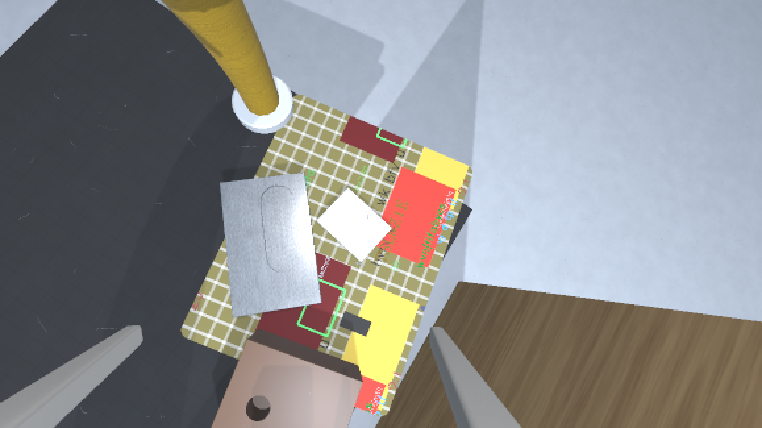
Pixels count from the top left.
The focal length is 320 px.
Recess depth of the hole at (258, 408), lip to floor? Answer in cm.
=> 3 centimeters
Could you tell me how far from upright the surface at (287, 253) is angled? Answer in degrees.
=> 90 deg
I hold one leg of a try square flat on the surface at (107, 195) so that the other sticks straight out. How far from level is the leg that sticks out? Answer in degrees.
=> 90 deg
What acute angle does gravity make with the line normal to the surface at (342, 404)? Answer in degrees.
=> 0 deg
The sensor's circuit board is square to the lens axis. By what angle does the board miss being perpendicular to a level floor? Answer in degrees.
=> 77 deg
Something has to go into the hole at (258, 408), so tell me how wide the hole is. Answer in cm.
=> 3 centimeters
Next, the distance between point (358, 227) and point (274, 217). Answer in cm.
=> 12 centimeters
